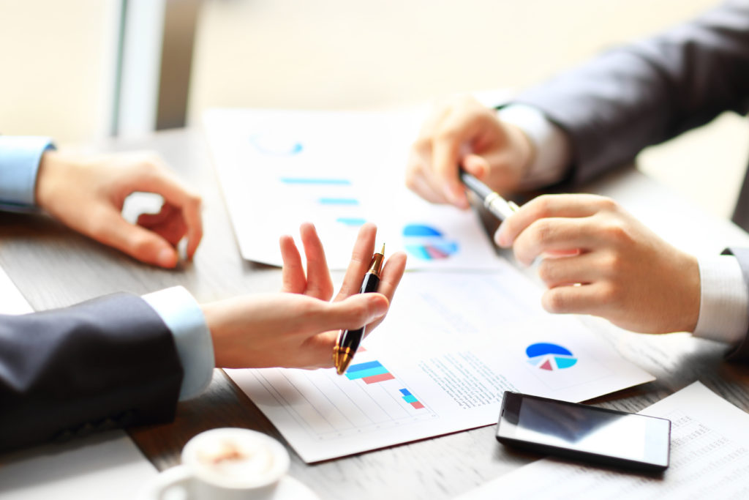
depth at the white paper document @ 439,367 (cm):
93.0
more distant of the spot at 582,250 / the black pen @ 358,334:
spot at 582,250
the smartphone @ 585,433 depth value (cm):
85.7
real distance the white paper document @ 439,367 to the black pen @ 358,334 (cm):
9.4
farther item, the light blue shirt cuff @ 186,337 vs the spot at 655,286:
spot at 655,286
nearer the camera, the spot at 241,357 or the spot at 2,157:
spot at 241,357
